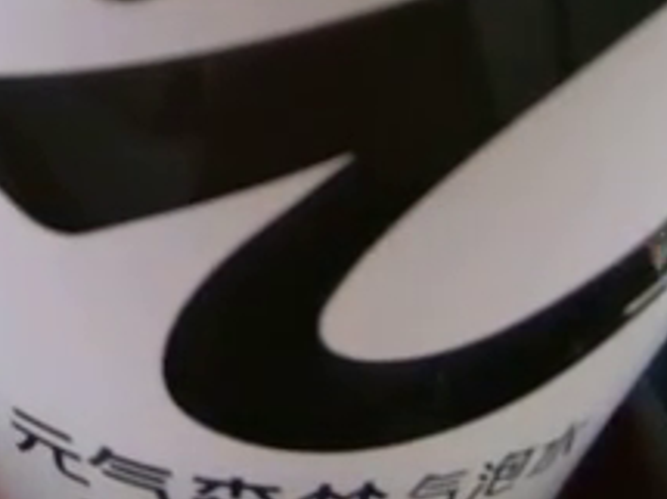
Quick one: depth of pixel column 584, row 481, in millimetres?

It's 96 mm away.

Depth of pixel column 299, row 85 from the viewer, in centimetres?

About 4.9 cm from the camera.

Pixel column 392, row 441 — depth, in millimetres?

Roughly 71 mm.

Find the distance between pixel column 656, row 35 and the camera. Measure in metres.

It's 0.051 m away.

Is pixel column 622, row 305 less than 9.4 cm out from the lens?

Yes.

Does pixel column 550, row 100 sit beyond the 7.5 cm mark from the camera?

No.

